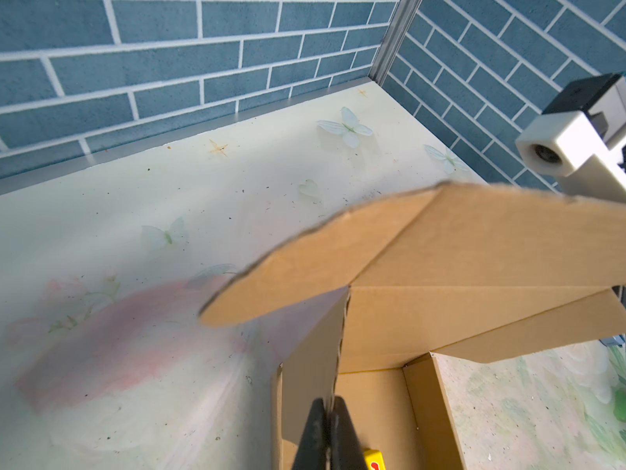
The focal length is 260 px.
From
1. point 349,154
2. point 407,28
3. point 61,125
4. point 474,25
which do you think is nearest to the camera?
point 61,125

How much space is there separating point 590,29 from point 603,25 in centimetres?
1.5

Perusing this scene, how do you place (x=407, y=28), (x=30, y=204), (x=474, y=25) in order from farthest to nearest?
(x=407, y=28) → (x=474, y=25) → (x=30, y=204)

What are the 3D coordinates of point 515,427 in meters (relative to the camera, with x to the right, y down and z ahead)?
(0.252, 0.221, 0.295)

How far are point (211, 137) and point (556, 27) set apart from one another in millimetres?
625

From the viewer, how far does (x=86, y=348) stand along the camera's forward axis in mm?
226

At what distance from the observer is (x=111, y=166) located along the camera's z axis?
1.069 feet

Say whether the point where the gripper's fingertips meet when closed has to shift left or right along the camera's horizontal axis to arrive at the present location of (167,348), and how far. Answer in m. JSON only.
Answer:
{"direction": "left", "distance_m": 0.136}

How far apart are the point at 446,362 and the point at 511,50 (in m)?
0.580

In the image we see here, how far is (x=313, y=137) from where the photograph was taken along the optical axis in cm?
47.1

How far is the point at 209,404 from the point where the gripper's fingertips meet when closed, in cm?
18.5

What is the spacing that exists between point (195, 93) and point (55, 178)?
0.631 ft

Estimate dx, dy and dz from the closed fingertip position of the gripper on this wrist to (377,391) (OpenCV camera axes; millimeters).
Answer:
(65, 98, 176)

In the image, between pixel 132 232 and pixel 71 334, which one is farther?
pixel 132 232

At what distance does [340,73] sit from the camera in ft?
2.019

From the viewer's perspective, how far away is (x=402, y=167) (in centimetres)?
51.0

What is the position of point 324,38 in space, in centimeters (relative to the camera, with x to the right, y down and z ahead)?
(2.3, -32.9, 50.5)

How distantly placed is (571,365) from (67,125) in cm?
73.8

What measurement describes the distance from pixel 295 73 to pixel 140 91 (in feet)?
0.879

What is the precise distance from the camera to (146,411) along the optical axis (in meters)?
0.213

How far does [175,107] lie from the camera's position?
0.388 meters

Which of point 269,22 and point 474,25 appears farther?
point 474,25

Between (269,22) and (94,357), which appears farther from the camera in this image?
(269,22)

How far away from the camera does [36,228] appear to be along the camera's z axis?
0.878ft

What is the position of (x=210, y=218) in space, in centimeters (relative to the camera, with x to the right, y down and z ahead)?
(-12.2, -1.7, 32.7)

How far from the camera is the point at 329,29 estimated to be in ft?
1.637

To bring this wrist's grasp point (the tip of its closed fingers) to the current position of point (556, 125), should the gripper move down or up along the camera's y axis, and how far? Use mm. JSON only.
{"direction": "up", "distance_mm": 119}
